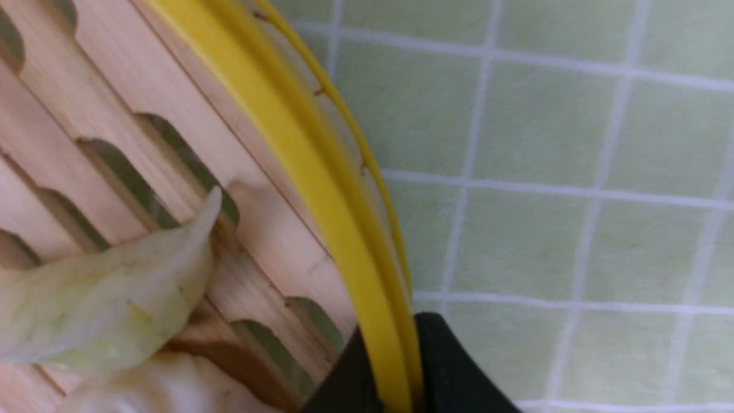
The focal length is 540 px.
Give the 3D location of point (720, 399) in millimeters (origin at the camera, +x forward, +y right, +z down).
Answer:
(211, 142, 78)

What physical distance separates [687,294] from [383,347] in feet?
0.55

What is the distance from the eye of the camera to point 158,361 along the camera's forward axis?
136 mm

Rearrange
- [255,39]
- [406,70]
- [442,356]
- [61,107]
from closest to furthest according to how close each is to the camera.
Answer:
[255,39] → [442,356] → [61,107] → [406,70]

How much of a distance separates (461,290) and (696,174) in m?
0.09

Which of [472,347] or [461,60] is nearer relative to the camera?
[461,60]

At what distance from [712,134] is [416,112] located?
106 millimetres

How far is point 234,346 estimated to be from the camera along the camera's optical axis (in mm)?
143

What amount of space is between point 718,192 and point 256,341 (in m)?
0.17

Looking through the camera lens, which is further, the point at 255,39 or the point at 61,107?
the point at 61,107

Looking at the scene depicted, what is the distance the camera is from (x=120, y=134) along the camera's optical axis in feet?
0.43

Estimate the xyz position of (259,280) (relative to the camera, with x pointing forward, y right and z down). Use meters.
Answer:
(0.139, -0.028, 0.019)

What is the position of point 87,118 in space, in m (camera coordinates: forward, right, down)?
(0.132, -0.067, -0.021)

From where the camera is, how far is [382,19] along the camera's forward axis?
0.16 m

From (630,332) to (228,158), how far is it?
0.16 m

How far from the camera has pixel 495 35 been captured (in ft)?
0.56

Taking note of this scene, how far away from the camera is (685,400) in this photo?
0.685ft

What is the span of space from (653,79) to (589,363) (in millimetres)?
105

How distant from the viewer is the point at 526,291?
0.19 m

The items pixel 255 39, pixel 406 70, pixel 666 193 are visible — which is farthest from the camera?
pixel 666 193

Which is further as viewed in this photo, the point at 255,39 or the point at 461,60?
the point at 461,60

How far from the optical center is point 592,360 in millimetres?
200

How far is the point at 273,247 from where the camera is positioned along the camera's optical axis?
135mm
